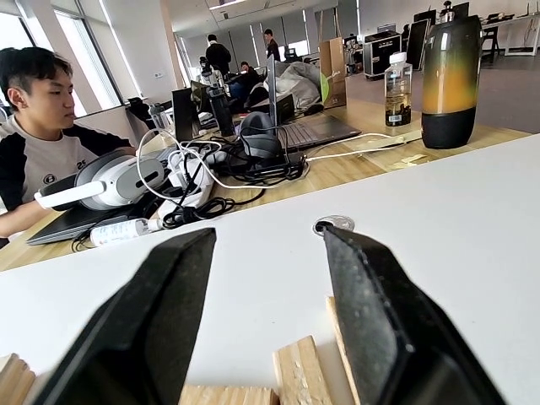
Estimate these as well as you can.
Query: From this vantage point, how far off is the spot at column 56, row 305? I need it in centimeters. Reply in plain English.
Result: As far as I can tell, the spot at column 56, row 305 is 35.7 cm from the camera.
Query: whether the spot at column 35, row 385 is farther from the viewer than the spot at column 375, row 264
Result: yes
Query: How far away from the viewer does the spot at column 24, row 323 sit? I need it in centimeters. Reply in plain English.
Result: Relative to the camera, the spot at column 24, row 323 sits at a depth of 34.0 cm.
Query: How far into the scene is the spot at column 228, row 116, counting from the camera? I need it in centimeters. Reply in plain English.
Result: The spot at column 228, row 116 appears at a camera distance of 118.3 cm.
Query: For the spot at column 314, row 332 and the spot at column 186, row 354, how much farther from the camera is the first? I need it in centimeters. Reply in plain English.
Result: Along the optical axis, the spot at column 314, row 332 is offset behind the spot at column 186, row 354 by 16.1 cm.
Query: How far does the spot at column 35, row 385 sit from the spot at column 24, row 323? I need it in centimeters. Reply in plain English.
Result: The Euclidean distance from the spot at column 24, row 323 to the spot at column 35, row 385 measures 14.2 cm.
